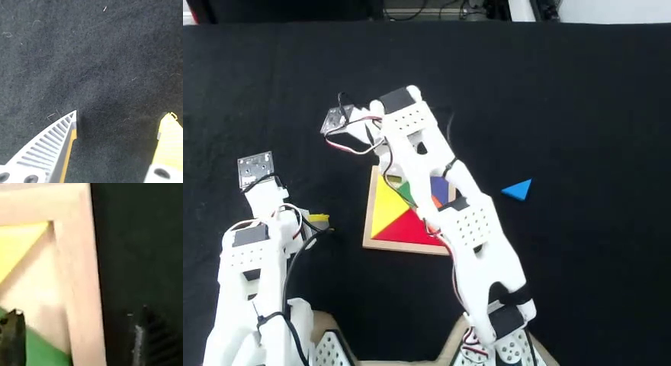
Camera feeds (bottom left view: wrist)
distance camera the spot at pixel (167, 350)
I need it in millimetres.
111

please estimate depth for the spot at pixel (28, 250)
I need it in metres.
0.125

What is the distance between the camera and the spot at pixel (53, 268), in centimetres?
12.9

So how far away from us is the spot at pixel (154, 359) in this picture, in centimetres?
10.7

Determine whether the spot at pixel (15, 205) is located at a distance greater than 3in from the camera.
Yes.

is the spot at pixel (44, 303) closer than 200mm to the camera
Yes.

